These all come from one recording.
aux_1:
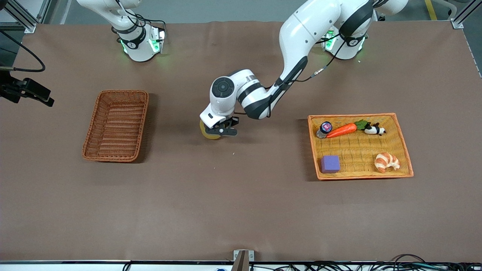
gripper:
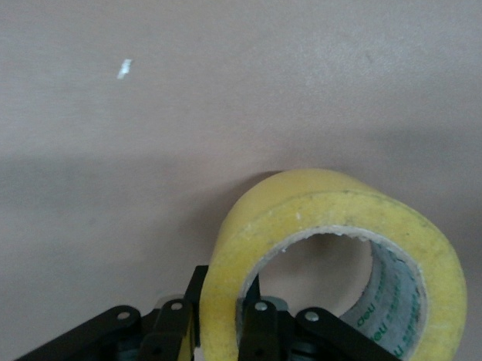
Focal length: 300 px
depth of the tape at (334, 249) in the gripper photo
Roughly 18.9 cm.
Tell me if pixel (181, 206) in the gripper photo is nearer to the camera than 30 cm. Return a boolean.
True
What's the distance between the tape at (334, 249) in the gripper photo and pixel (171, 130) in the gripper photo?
Roughly 12.5 cm.
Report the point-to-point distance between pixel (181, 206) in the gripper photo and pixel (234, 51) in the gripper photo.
Roughly 9.3 cm.
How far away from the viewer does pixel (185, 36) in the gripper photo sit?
Roughly 16.2 cm.
